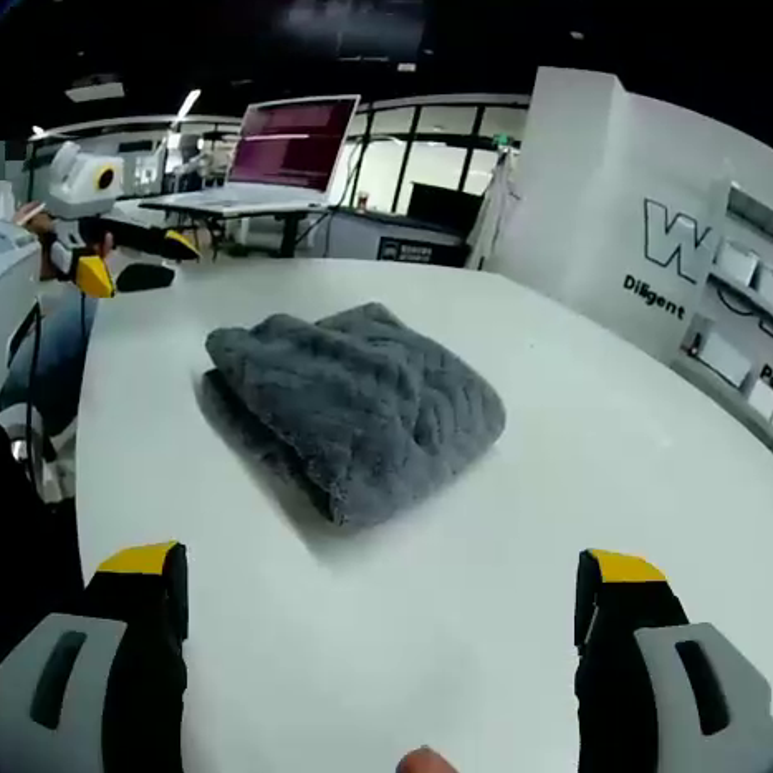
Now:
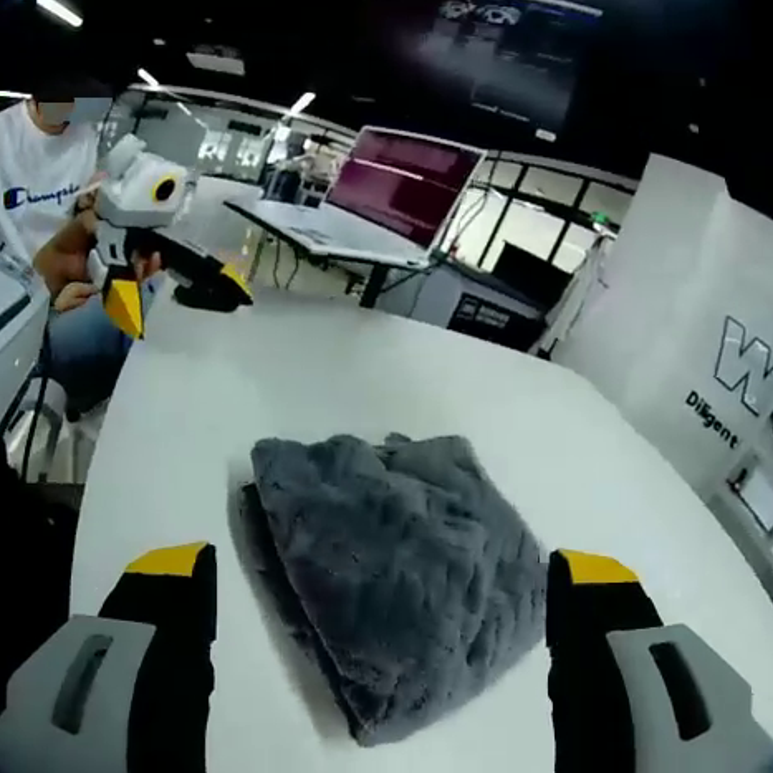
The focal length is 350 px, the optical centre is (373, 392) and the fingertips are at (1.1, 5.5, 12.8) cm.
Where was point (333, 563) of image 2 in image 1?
[277, 378]
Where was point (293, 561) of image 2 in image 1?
[248, 389]
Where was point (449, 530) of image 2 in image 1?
[370, 346]
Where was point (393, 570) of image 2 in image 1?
[326, 374]
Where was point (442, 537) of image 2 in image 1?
[365, 351]
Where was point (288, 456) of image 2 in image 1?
[234, 334]
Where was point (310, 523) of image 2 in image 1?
[256, 361]
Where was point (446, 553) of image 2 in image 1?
[371, 362]
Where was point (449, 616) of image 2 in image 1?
[384, 401]
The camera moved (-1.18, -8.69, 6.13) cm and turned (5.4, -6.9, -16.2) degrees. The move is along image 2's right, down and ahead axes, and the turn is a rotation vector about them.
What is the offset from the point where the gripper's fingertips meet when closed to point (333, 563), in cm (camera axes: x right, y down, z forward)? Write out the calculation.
In image 1: (277, 378)
Lens distortion: too large to triangulate
Depth by eye ~ 16.2 cm
Right of the camera ~ -2.0 cm
Down from the camera ~ 8.7 cm
Offset = (right, down, depth) - fingertips = (-2.0, 8.7, 16.2) - (1.1, 5.5, 12.8) = (-3.1, 3.2, 3.4) cm
Would the fingertips close on that exact spot? no
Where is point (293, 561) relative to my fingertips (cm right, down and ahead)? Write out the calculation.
In image 1: (248, 389)
Lens distortion: too large to triangulate
Depth by eye ~ 16.1 cm
Right of the camera ~ -4.1 cm
Down from the camera ~ 8.7 cm
Offset = (right, down, depth) - fingertips = (-4.1, 8.7, 16.1) - (1.1, 5.5, 12.8) = (-5.2, 3.2, 3.3) cm
Would the fingertips close on that exact spot? no
